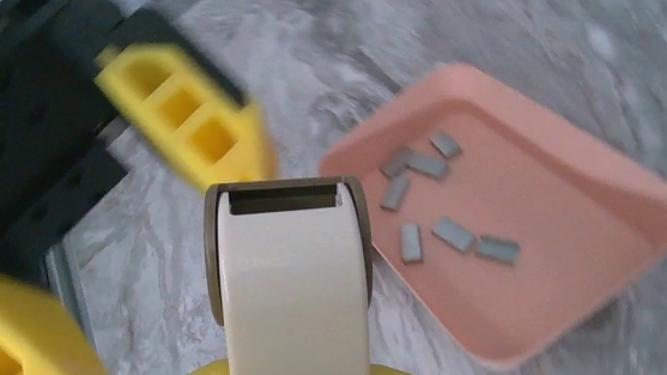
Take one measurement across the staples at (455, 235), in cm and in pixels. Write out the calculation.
Real size ≈ 2.6 cm
Endpoints: (437, 223), (471, 246)
Size in the image = √((471 - 437)² + (246 - 223)²) = 41 px
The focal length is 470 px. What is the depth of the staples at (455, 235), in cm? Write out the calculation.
Depth = focal length · real size / size in the image = 470 · 2.6 / 41 = 29.8 cm
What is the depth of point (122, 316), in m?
0.382
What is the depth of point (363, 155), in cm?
34.4
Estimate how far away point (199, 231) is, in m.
0.398
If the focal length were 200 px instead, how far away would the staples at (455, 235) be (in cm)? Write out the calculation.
Depth = focal length · real size / size in the image = 200 · 2.6 / 41 = 12.7 cm
